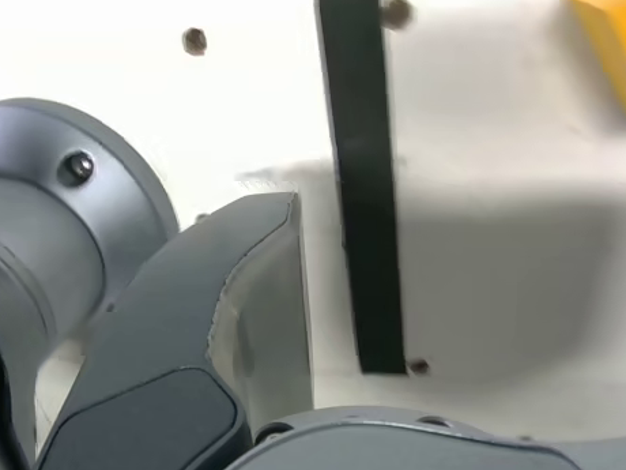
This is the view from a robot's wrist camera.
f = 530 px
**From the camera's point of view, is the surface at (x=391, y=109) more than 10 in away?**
no

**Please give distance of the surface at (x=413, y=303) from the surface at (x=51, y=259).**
They're about 13 cm apart.

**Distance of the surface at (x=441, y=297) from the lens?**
Its depth is about 20 cm.

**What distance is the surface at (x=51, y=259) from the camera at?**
It's roughly 17 cm from the lens.

